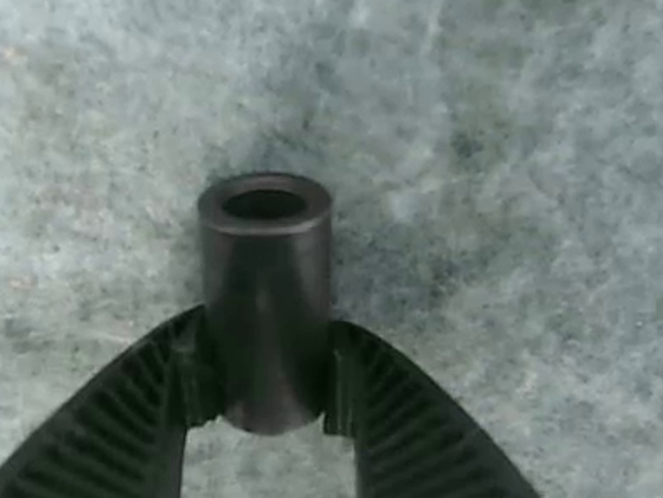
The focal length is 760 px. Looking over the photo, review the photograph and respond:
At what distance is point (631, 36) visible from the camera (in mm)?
112

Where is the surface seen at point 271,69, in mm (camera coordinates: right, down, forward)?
(-9, -27, 112)

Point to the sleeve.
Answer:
(265, 281)

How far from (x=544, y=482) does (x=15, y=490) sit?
89 millimetres

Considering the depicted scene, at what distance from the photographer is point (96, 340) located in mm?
125

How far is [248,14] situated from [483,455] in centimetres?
6.9

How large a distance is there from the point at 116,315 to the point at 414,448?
5.5 cm

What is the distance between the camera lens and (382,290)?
124 millimetres

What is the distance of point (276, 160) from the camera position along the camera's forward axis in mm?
116

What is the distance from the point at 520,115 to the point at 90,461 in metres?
0.077

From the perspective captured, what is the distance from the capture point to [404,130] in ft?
0.378

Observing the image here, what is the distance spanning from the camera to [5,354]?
0.126 m

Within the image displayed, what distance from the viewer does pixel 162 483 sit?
0.302 ft

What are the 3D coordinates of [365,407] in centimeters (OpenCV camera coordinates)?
(0.5, 2.1, 10.3)

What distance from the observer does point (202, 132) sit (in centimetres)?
11.5
